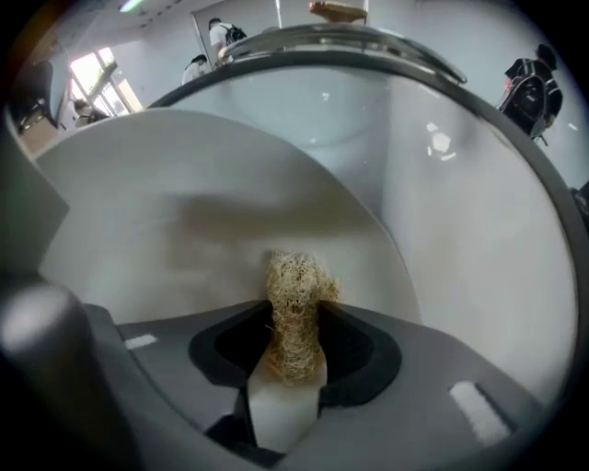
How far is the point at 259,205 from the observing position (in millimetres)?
110

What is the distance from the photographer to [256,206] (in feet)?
0.361

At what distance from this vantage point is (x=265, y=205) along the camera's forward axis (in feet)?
0.363
